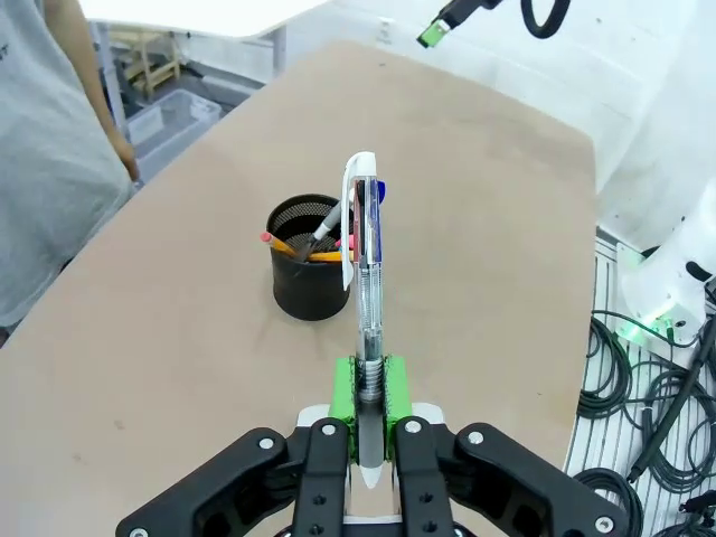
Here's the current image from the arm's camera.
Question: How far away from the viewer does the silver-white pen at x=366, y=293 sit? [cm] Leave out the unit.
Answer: 13.4

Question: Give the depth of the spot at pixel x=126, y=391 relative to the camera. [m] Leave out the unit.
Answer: 0.333

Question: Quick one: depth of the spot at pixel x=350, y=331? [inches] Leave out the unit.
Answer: 15.8

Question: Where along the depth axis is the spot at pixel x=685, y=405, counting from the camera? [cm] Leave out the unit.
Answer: 52.5

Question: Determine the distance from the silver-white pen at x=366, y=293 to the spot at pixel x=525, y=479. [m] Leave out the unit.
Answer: 0.076

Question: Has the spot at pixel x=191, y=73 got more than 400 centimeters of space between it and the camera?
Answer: no

